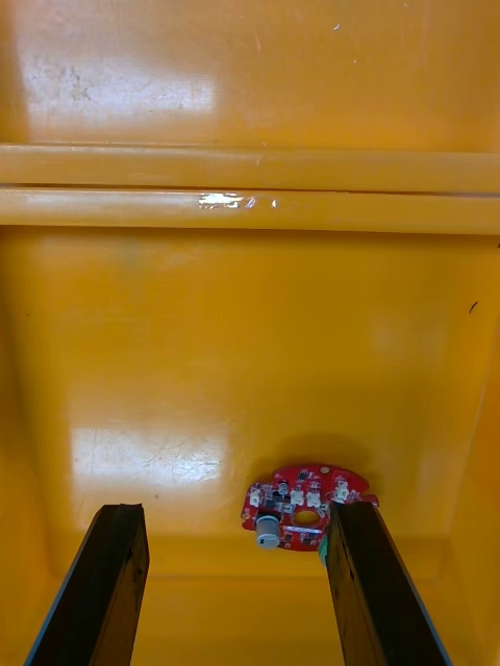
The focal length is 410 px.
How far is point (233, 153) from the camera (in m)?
0.16
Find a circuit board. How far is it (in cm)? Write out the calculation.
Location: (302, 507)
Opposite edges: (256, 538), (347, 470)
Apparent size = √((347 - 256)² + (538 - 470)²) = 114 px
True size ≈ 7.7 cm
Depth = focal length · true size / apparent size = 410 · 7.7 / 114 = 27.7 cm
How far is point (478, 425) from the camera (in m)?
0.27
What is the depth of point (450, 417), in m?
0.27
